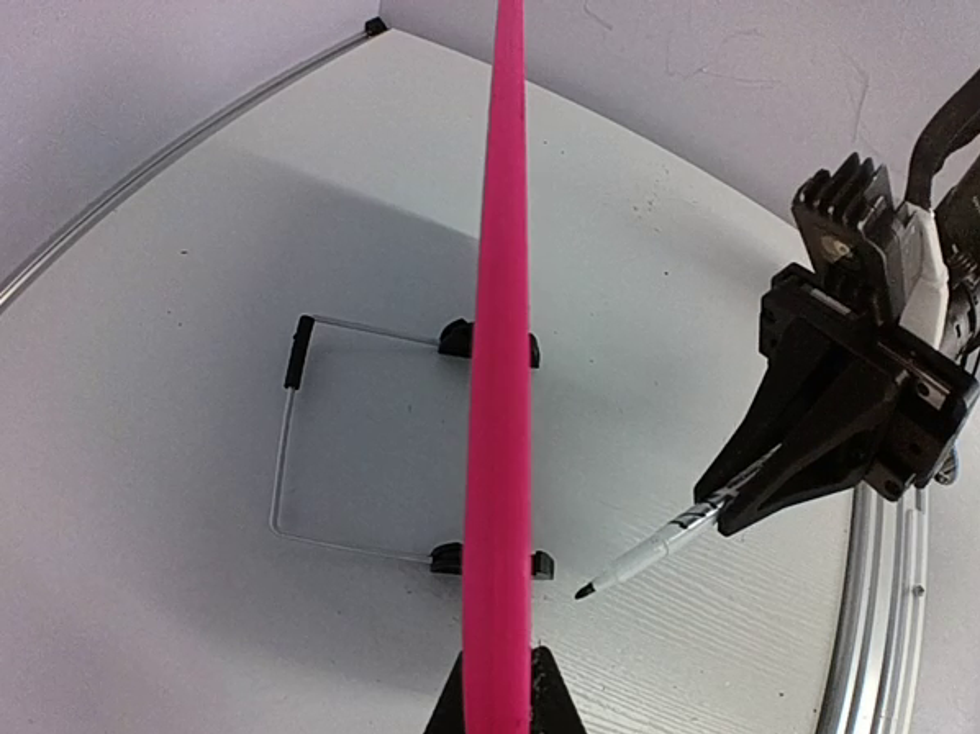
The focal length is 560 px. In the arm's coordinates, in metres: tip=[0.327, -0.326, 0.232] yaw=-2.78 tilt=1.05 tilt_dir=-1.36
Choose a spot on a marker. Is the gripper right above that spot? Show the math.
Marker: at (697, 520)
Spot straight below the gripper: (410, 694)
Offset right in the picture ≈ 0.082 m
Offset up in the picture ≈ 0.055 m
Picture right, in the arm's axes = (cos(yaw), sin(yaw)) = (cos(-2.78), sin(-2.78)) = (-0.935, -0.354)
Picture up, in the arm's axes = (-sin(yaw), cos(yaw)) = (0.354, -0.935)
Move = offset right × picture right + offset up × picture up = 0.082 × (-0.935, -0.354) + 0.055 × (0.354, -0.935) = (-0.057, -0.080) m
Target = tip + move = (0.327, -0.326) + (-0.057, -0.080) = (0.270, -0.406) m
Length of the move = √((-0.057)² + (-0.080)²) = 0.098 m
Lined up (within 0.02 m)? 0.098 ≥ 0.02, so no
